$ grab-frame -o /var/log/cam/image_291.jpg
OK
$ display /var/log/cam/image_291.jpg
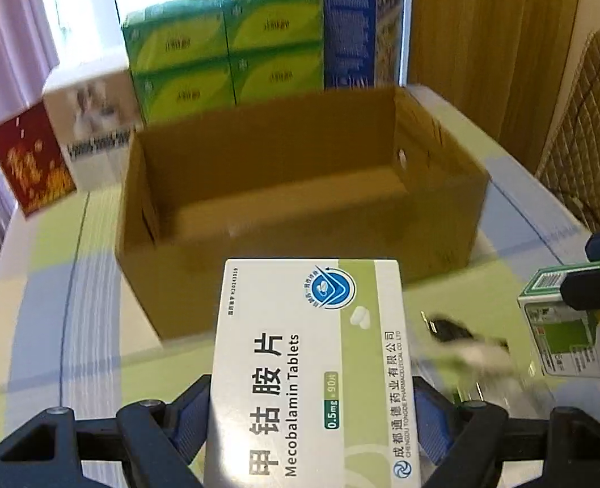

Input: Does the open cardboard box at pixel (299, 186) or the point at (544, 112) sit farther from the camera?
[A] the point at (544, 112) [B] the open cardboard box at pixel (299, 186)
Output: [A]
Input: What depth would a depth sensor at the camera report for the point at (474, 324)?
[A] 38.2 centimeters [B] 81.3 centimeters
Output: [A]
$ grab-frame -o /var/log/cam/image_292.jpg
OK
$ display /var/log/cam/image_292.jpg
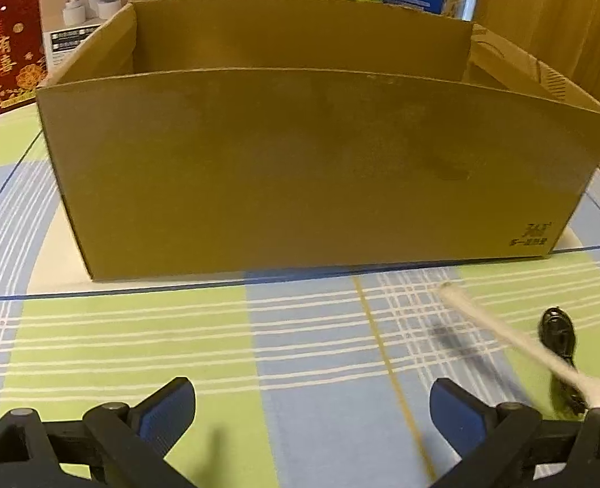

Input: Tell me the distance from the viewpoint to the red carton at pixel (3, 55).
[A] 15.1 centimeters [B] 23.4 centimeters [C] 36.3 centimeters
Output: [C]
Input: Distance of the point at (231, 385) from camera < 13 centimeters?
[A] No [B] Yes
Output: [A]
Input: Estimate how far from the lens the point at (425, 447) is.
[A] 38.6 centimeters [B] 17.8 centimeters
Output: [B]
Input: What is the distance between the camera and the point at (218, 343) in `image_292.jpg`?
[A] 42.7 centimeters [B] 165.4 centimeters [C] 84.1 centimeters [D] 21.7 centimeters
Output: [D]
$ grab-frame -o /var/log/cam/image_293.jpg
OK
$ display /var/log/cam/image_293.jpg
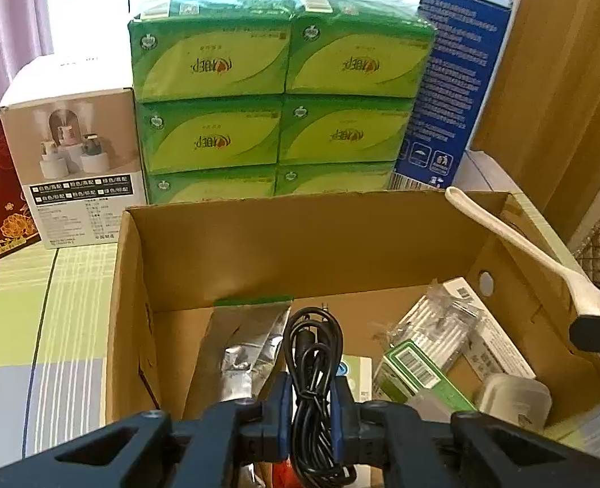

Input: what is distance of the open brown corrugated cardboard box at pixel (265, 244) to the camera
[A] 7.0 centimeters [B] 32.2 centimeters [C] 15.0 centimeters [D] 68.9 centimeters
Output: [B]
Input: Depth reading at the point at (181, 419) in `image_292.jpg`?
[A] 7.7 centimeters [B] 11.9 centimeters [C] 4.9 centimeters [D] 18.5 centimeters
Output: [B]
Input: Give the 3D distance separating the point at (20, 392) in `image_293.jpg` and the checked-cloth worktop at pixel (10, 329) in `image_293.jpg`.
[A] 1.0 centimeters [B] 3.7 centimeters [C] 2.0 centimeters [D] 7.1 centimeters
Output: [D]
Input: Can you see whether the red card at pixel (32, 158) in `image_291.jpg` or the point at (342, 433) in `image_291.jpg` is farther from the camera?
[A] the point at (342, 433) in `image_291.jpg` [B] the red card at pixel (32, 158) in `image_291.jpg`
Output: [B]
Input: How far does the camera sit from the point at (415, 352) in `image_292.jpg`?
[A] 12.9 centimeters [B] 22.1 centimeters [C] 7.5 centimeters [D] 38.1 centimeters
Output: [B]
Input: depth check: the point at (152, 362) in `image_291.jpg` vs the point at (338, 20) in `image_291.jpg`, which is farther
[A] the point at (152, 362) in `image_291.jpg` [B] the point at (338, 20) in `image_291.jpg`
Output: [B]
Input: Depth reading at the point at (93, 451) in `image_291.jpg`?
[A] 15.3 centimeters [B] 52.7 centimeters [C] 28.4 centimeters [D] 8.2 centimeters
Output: [D]
